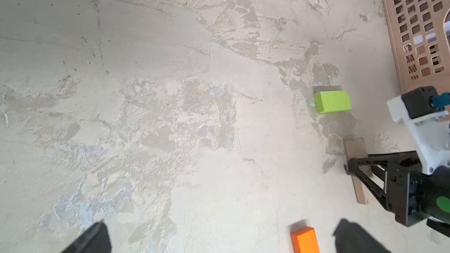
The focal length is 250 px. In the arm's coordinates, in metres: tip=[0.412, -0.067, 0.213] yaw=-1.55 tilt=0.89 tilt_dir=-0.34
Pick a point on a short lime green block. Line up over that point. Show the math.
Short lime green block: at (332, 102)
Going straight down, the gripper lands at: (160, 207)
Gap right in the picture ≈ 0.242 m
Gap up in the picture ≈ 0.133 m
Picture right, in the arm's axes = (cos(yaw), sin(yaw)) = (cos(-1.55), sin(-1.55)) = (0.021, -1.000)
Picture up, in the arm's axes = (-sin(yaw), cos(yaw)) = (1.000, 0.021)
Move = gap right × picture right + gap up × picture up = 0.242 × (0.021, -1.000) + 0.133 × (1.000, 0.021) = (0.138, -0.239) m
Target = tip + move = (0.412, -0.067) + (0.138, -0.239) = (0.550, -0.306) m
Distance to move = √(0.138² + (-0.239)²) = 0.276 m
Lined up before the move (within 0.02 m)? 0.276 ≥ 0.02, so no
